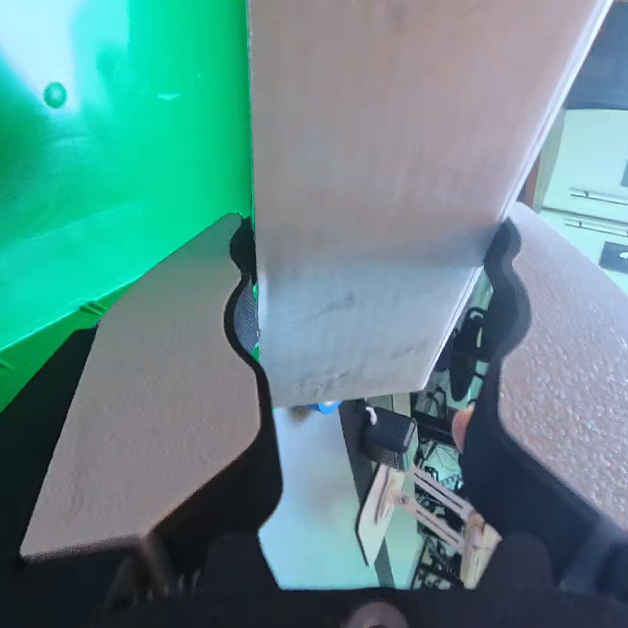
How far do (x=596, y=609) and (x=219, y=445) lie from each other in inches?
1.83

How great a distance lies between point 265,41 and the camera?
0.075 meters

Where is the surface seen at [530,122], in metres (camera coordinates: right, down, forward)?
(0.037, -0.033, 0.086)

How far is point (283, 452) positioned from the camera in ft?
1.633

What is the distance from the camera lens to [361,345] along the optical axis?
0.141 meters

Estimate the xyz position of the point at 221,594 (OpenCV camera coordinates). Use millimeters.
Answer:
(-8, 27, 58)

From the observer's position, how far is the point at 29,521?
70 mm

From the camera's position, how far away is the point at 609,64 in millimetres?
1996

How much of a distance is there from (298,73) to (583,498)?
6.8 cm

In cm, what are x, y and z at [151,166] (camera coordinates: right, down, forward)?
(-7.6, -7.2, 26.8)

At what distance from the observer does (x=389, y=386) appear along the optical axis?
0.160 m

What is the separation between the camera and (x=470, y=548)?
777 millimetres

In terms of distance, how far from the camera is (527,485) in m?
0.068

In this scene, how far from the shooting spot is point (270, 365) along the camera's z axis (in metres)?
0.145
